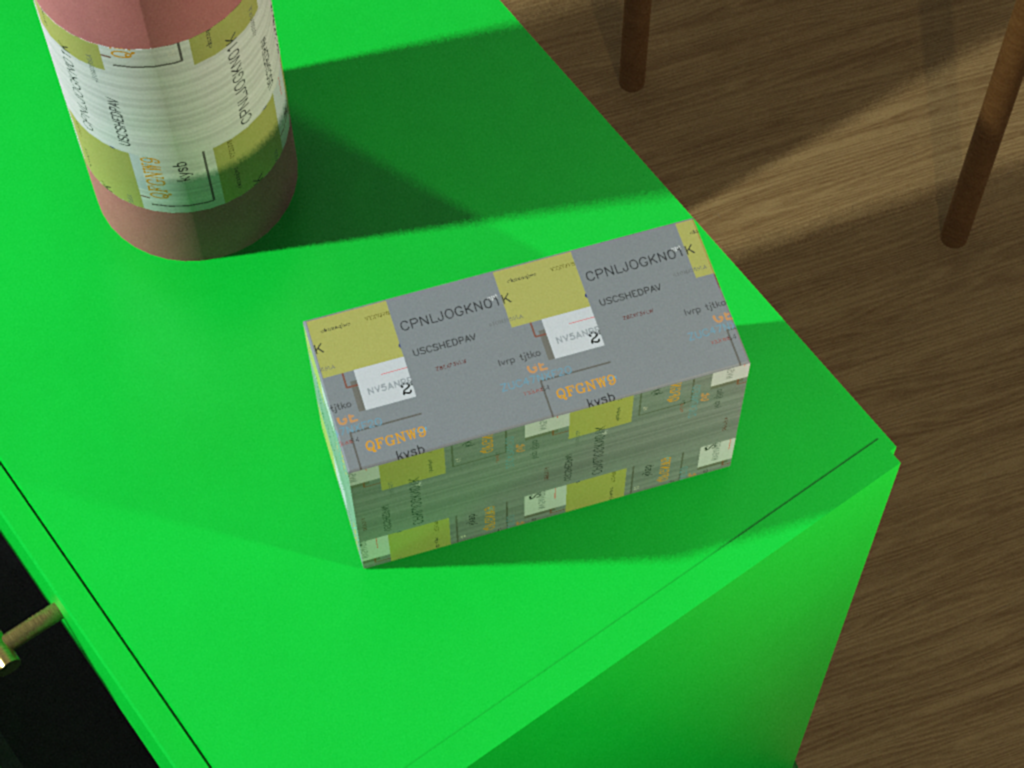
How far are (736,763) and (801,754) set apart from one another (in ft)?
3.09

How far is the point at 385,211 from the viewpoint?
0.98 m

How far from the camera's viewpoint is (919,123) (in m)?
2.41

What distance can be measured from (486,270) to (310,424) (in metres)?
0.10

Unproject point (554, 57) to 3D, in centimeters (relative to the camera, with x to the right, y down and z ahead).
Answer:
(4.6, -35.1, 245.2)

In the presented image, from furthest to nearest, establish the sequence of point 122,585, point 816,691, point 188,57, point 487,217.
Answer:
point 816,691 > point 487,217 > point 122,585 > point 188,57

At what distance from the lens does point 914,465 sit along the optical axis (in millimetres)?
2234

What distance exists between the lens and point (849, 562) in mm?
1001

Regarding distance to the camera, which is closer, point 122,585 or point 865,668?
point 122,585

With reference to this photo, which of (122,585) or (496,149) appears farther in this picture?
(496,149)

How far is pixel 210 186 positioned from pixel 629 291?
183 millimetres

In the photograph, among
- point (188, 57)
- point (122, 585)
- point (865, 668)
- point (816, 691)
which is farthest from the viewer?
point (865, 668)

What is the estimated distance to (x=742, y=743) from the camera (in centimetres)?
115.6

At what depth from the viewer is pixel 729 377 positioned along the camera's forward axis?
2.782 ft

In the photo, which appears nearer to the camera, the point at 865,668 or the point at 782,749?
the point at 782,749

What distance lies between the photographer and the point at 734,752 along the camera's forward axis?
3.807 ft

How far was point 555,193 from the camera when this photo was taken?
38.70 inches

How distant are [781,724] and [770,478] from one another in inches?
11.62

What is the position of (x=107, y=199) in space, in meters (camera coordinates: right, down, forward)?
(-0.168, -0.077, 0.949)

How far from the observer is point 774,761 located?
124.6cm

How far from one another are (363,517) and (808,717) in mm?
430

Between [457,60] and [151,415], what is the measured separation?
215mm

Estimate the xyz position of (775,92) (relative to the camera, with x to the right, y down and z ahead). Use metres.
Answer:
(0.281, -0.311, 2.431)
